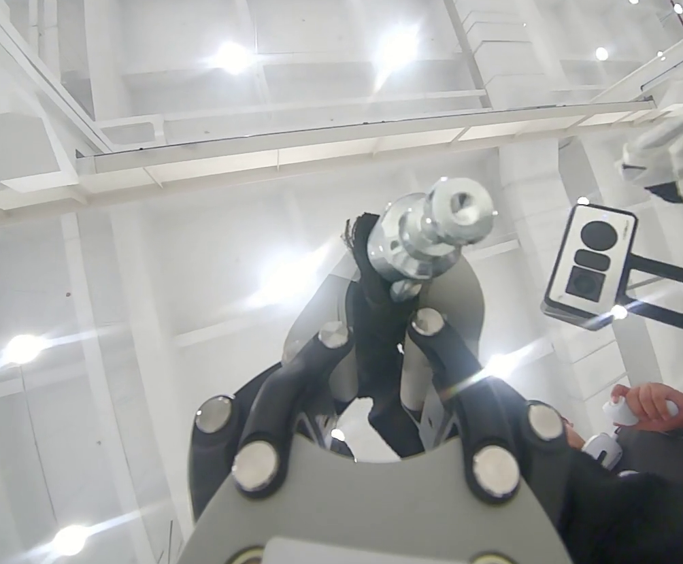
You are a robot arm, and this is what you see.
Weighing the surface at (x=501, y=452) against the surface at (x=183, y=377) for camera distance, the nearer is the surface at (x=501, y=452).
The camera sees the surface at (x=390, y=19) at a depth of 4.10 m.
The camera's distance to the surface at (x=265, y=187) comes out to 4.21 m.
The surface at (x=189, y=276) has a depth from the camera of 4.07 m.
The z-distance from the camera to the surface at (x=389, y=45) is 4.14 m.
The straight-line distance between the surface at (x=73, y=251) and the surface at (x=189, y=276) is 1.29 m.
